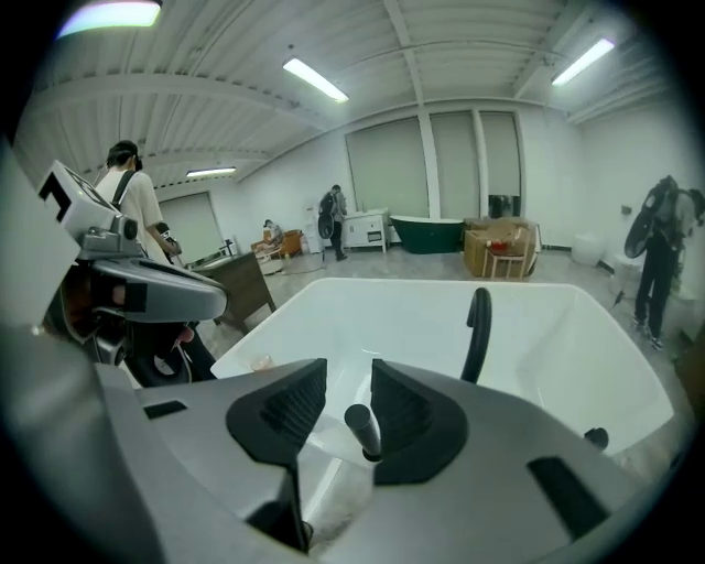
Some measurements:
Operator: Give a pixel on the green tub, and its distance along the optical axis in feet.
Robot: (424, 234), 8.4 feet
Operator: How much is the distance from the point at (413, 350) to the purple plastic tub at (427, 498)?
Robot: Not in view.
